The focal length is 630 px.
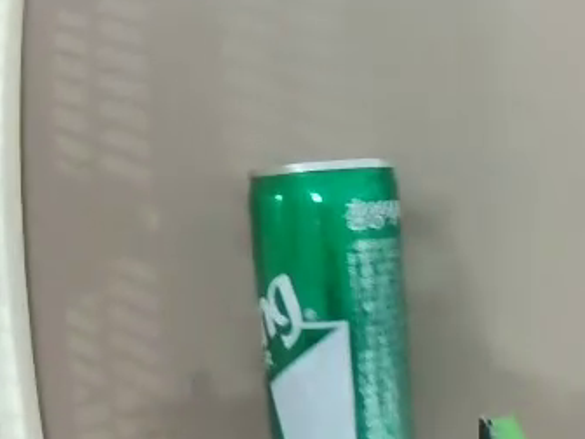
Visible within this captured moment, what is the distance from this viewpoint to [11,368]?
0.789 feet

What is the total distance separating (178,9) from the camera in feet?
0.821

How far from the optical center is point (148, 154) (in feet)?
0.829

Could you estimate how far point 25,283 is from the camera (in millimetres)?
257

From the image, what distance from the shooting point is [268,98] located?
0.248 m

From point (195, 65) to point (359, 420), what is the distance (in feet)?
0.497

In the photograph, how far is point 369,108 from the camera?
0.803 feet

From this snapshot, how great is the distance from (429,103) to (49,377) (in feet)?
0.650

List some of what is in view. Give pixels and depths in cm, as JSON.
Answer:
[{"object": "can", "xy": [333, 352], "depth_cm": 19.5}]

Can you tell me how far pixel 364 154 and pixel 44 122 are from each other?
13.6cm

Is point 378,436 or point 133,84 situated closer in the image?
point 378,436

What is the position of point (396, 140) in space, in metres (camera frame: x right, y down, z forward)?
(0.040, -0.031, 0.244)

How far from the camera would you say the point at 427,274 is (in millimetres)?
244

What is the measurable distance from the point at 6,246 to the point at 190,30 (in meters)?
0.117

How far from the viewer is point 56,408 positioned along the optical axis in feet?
0.849

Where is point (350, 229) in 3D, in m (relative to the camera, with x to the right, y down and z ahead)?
(0.018, 0.003, 0.195)

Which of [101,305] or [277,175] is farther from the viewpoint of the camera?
[101,305]
